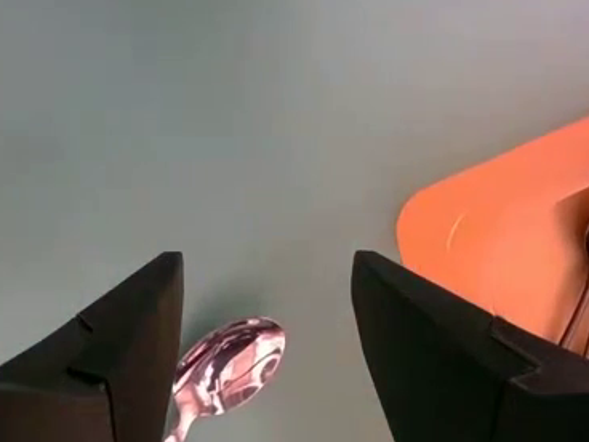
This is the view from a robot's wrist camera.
<question>Is the spot at pixel x=21, y=160 or is the spot at pixel x=492, y=441 the farther one from the camera?</question>
<answer>The spot at pixel x=21, y=160.</answer>
<question>Tell me the distance from the camera to the shiny spoon bowl at x=226, y=359.</question>
<answer>8.6 inches.</answer>
<question>quick check: the spot at pixel x=96, y=15 or the spot at pixel x=365, y=369 closer to cam?</question>
<answer>The spot at pixel x=96, y=15.</answer>
